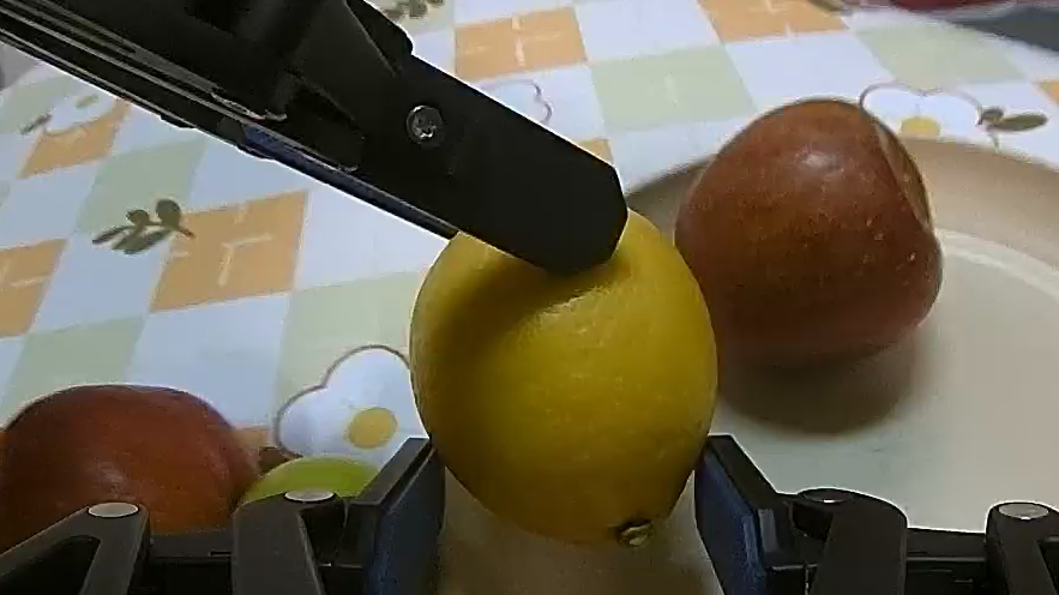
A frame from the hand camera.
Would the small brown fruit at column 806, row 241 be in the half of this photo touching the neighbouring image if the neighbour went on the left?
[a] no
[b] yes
[a] no
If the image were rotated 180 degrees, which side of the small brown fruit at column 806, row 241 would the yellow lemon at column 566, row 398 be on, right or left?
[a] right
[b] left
[a] right
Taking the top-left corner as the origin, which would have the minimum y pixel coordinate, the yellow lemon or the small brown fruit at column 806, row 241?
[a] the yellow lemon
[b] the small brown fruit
[b] the small brown fruit
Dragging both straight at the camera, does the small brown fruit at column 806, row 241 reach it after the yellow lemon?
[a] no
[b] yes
[b] yes
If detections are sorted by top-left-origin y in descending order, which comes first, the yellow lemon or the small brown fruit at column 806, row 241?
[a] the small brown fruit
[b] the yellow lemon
[b] the yellow lemon
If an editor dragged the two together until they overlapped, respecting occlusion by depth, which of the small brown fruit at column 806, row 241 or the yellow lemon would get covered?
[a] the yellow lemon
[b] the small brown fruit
[b] the small brown fruit
